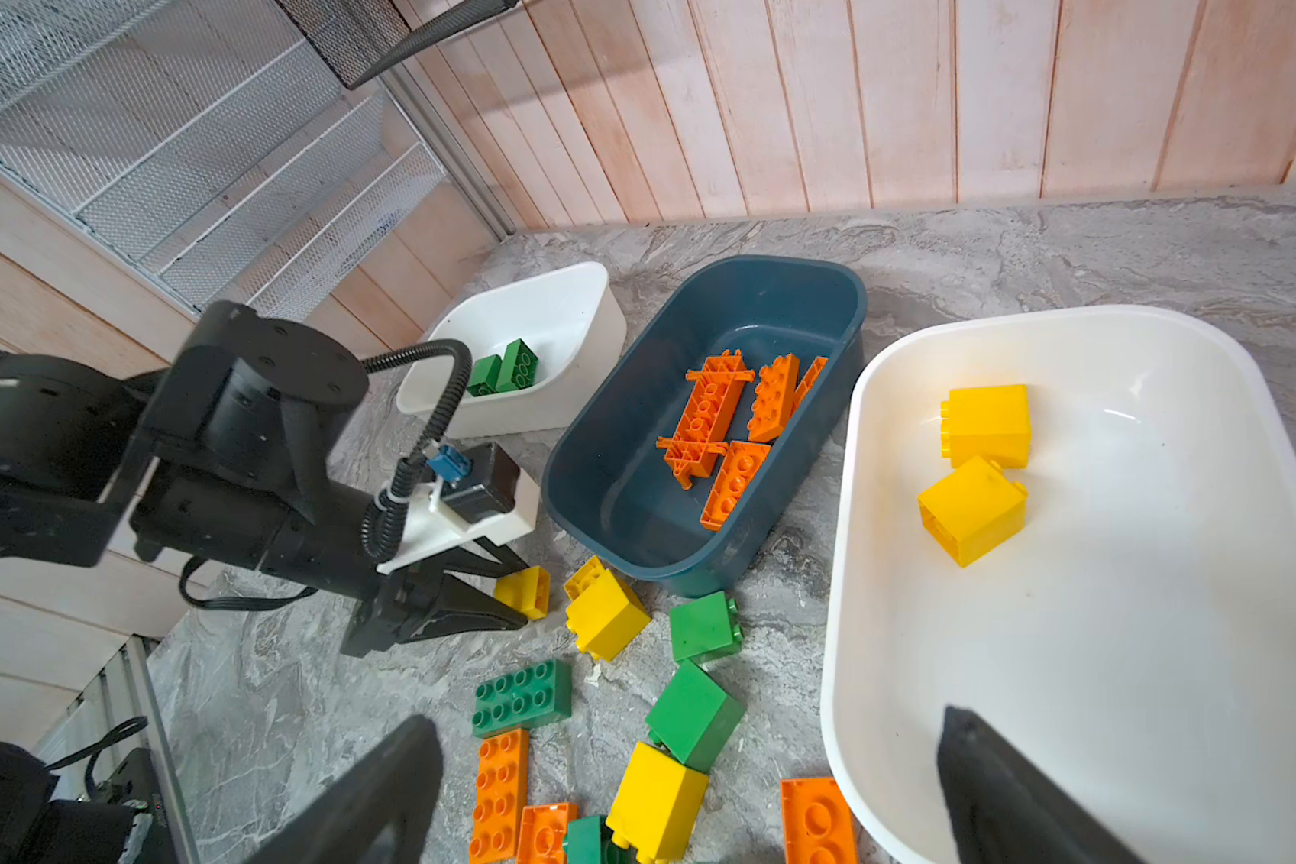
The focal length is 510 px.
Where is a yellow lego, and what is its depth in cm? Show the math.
Position in the image: (660, 791)
Edge pixels: (617, 794), (693, 824)
Span in the image = sqrt((693 - 617)^2 + (824 - 794)^2) = 82 px
Real span: about 4.2 cm
Distance = focal length * real span / span in the image = 510 * 4.2 / 82 = 26.1 cm
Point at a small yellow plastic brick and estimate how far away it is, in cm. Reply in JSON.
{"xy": [971, 507], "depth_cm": 26.2}
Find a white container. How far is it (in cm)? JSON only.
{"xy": [1149, 638], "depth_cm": 23.0}
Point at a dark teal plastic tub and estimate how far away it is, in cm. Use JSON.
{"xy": [762, 307], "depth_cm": 42.8}
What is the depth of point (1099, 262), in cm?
34.8
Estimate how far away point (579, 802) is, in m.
0.301
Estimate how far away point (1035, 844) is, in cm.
7.0
